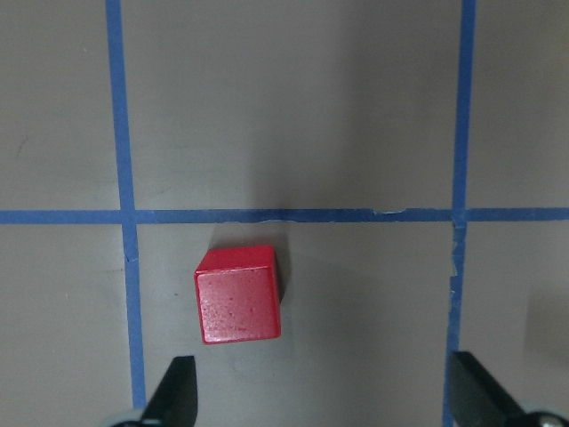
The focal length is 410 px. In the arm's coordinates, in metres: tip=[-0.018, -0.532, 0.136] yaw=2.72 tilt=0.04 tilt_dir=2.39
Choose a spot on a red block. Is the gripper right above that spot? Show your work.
Red block: at (236, 279)
Spot straight below the gripper: (298, 269)
Offset right in the picture ≈ -0.040 m
Offset up in the picture ≈ 0.008 m, after correcting for the viewing angle (in raw pixels, the point is below the landing spot)
Picture right, in the arm's axes = (cos(yaw), sin(yaw)) = (cos(2.72), sin(2.72)) = (-0.912, 0.409)
Picture up, in the arm's axes = (-sin(yaw), cos(yaw)) = (-0.409, -0.912)
Move = offset right × picture right + offset up × picture up = -0.040 × (-0.912, 0.409) + 0.008 × (-0.409, -0.912) = (0.033, -0.024) m
Target = tip + move = (-0.018, -0.532) + (0.033, -0.024) = (0.015, -0.556) m
Length of the move = √(0.033² + (-0.024)²) = 0.041 m
Lined up (within 0.02 m)? 0.041 ≥ 0.02, so no
